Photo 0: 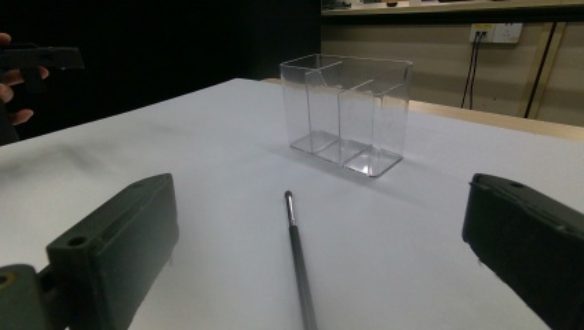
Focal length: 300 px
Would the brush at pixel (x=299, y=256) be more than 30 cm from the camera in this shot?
no
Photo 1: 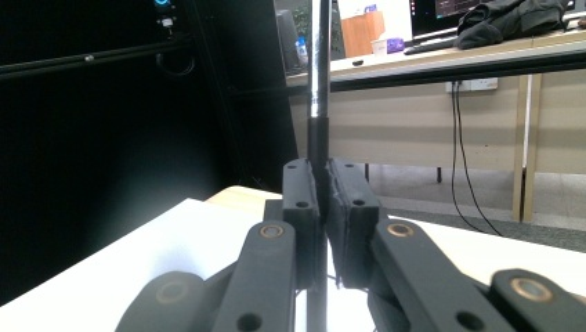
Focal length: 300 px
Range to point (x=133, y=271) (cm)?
39.4 cm
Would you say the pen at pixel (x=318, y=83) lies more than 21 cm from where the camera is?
no
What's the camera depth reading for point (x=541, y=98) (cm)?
104.6 cm
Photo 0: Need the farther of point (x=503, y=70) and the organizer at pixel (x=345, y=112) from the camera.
point (x=503, y=70)
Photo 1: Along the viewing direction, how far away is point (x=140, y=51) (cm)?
122.5 cm
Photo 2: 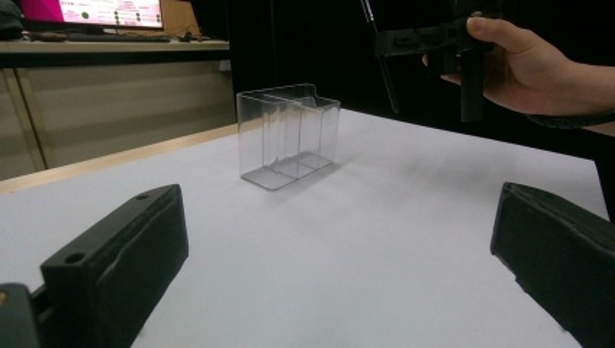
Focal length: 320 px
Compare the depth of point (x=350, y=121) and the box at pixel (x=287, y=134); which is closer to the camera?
the box at pixel (x=287, y=134)
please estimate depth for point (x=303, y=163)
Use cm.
38.5 cm
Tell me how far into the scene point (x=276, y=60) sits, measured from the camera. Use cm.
122.1 cm
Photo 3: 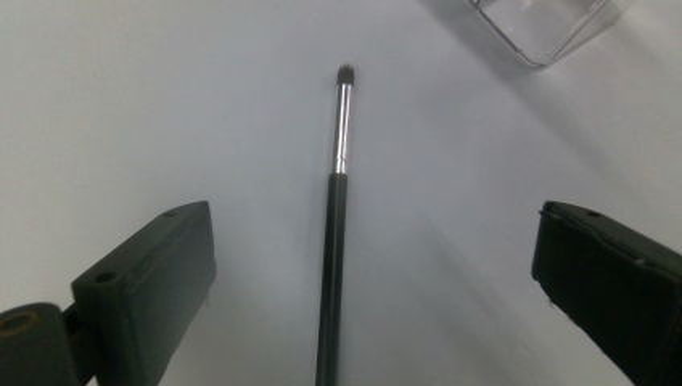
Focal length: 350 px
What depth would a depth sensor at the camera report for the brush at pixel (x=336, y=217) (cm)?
13.6 cm
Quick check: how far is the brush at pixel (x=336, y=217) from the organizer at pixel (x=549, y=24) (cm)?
13.4 cm
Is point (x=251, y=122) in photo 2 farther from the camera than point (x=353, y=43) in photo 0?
no
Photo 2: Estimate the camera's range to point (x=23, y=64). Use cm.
84.0 cm
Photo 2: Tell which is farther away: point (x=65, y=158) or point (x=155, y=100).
point (x=155, y=100)
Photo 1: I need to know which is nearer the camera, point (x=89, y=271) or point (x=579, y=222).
point (x=89, y=271)
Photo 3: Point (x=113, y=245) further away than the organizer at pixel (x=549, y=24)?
no
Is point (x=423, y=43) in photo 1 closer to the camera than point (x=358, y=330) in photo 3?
no
